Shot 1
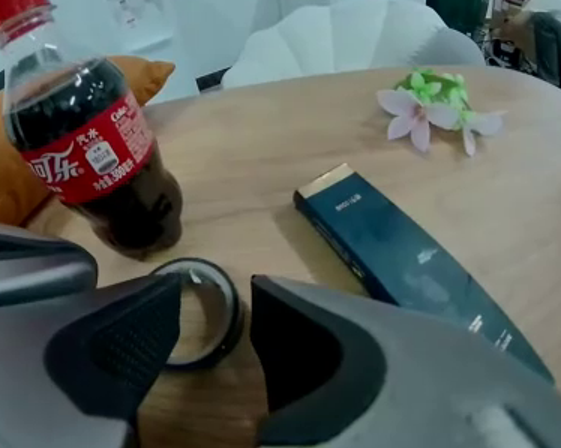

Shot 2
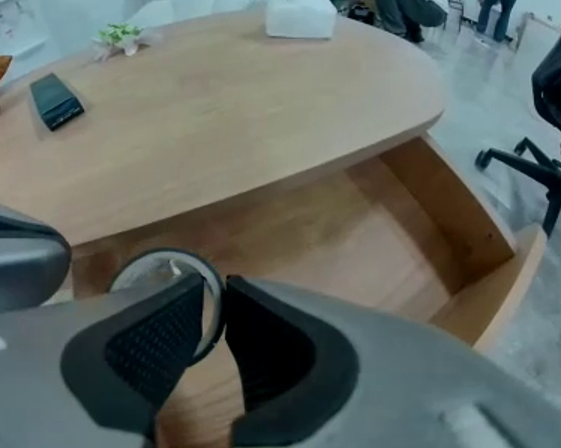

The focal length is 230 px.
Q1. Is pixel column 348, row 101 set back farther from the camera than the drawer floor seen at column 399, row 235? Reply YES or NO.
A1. NO

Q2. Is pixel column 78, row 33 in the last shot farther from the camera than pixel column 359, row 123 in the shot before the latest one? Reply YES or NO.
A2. YES

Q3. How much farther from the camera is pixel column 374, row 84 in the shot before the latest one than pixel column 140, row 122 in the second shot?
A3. 9.8 centimetres

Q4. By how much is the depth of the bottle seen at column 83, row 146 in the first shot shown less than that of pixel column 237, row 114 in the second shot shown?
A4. 9.6 centimetres

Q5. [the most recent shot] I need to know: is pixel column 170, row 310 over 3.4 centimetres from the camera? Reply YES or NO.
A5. YES

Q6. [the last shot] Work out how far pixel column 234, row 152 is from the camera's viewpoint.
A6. approx. 13.4 centimetres

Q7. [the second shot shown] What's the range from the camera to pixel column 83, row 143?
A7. approx. 12.7 centimetres

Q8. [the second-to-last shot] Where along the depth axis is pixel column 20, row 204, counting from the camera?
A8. approx. 11.4 centimetres

